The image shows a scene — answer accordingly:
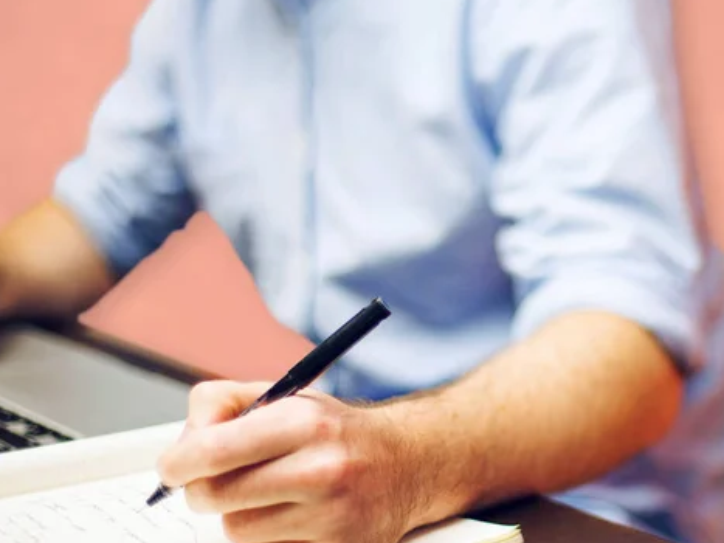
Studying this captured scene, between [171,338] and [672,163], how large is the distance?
77 centimetres

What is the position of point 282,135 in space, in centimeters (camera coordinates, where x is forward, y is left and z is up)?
(116, 8, 14)

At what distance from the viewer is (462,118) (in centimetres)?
98

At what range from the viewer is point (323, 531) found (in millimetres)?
517

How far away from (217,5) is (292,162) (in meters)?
0.22

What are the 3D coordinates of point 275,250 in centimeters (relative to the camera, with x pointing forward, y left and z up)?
(118, 9, 2)

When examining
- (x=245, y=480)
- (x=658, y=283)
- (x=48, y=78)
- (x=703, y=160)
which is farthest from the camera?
(x=48, y=78)

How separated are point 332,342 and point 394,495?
8cm

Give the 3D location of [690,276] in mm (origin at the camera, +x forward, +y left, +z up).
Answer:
(791, -232, -4)

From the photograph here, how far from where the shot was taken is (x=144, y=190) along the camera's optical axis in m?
1.32

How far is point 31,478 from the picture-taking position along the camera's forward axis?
64 centimetres

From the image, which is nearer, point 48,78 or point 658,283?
point 658,283

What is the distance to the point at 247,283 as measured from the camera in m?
1.27

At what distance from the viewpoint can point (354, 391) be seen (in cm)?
110

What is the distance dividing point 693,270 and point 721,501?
24 centimetres

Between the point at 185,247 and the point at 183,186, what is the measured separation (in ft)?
0.27

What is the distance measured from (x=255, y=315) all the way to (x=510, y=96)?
0.47 metres

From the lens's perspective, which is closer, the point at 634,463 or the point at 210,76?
the point at 634,463

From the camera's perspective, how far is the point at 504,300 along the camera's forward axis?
1022mm

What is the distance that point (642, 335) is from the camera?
748 mm

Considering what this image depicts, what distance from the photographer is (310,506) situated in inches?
20.5

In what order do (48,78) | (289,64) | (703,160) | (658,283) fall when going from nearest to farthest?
(658,283), (703,160), (289,64), (48,78)

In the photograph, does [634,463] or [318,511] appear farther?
[634,463]
